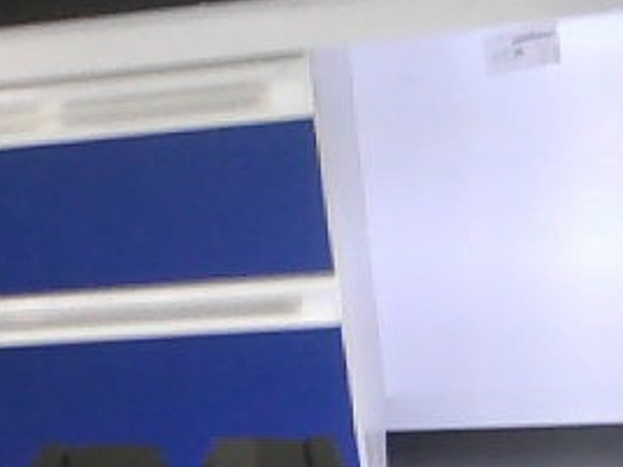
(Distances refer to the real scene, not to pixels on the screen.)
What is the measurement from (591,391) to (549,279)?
0.513 ft

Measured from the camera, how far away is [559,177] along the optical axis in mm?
1040

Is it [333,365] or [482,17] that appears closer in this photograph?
[482,17]

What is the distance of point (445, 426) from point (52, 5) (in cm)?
80.0

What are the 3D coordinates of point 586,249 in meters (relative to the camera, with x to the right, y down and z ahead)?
(0.250, 0.015, 1.089)

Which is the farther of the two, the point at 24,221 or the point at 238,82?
the point at 24,221

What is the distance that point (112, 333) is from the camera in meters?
0.716

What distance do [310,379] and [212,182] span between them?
16.4 centimetres

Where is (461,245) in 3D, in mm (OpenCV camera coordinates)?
(139, 11, 1094)

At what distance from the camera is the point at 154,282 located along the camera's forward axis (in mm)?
694

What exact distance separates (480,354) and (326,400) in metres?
0.454

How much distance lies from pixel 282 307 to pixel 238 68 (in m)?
0.169

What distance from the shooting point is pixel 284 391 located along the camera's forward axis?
0.747 m

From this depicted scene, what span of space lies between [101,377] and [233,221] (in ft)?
0.516

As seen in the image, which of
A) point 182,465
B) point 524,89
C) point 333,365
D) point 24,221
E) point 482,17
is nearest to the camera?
point 482,17

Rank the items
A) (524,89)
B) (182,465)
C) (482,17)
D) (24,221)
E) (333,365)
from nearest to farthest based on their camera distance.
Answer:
(482,17)
(24,221)
(333,365)
(182,465)
(524,89)

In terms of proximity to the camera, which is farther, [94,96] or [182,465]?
[182,465]

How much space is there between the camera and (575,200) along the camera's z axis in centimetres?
105.5

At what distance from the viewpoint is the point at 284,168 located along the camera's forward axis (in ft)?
2.102

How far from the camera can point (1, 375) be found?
29.25 inches

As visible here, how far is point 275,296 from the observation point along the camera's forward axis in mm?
695

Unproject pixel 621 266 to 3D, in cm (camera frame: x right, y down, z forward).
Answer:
(28.3, 3.0, 109.9)

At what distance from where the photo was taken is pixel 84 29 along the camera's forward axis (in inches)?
22.76
